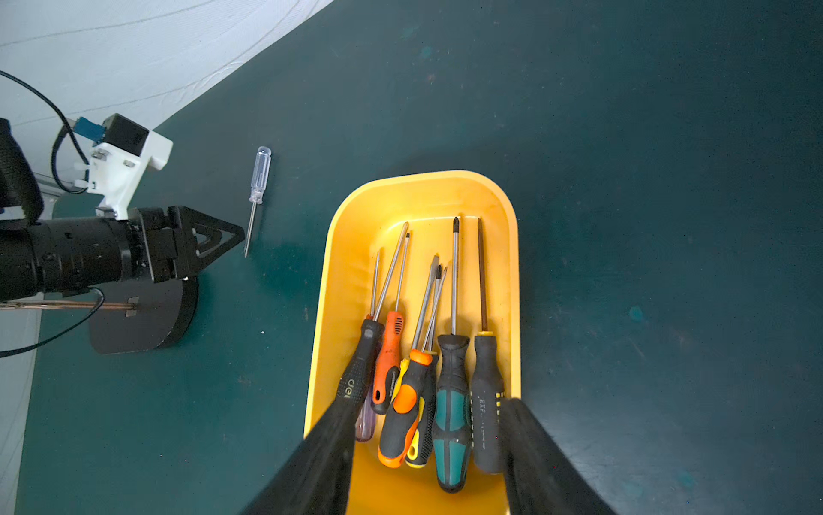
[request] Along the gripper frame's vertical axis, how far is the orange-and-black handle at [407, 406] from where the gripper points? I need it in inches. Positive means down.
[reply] 5
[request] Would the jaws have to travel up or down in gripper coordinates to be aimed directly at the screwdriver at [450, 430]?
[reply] down
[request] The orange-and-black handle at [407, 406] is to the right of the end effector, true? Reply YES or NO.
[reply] NO.
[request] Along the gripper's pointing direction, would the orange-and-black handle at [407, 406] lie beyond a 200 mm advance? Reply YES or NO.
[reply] NO.
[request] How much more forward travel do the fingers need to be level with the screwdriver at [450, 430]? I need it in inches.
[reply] 3
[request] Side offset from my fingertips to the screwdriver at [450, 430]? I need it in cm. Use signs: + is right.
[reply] 2
